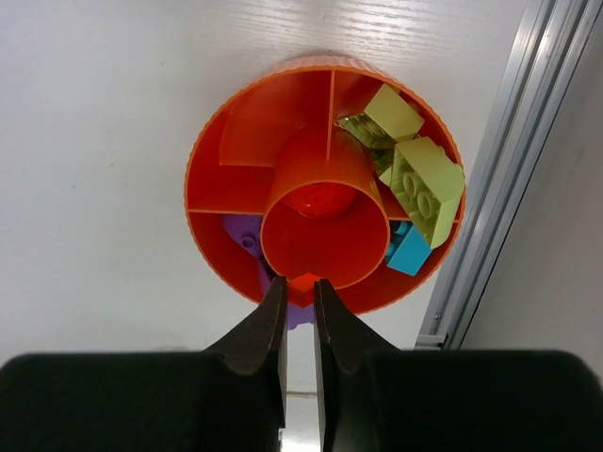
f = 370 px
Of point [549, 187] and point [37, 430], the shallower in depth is point [37, 430].
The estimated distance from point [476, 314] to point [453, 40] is 27.5 centimeters.
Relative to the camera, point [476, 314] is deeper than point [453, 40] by 15.4 centimeters.
